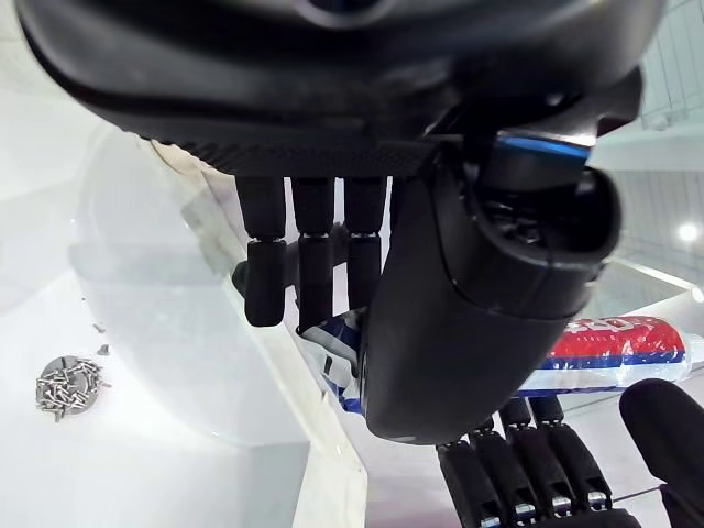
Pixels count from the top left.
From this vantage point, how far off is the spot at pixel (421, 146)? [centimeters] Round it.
Roughly 6 cm.
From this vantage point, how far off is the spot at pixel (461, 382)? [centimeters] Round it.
Roughly 7 cm.
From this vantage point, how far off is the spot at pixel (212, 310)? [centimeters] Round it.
Roughly 42 cm.
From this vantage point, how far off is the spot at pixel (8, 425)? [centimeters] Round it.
Roughly 29 cm.
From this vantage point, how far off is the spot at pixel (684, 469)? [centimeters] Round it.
Roughly 14 cm.
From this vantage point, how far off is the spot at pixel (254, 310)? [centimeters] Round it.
Roughly 15 cm.
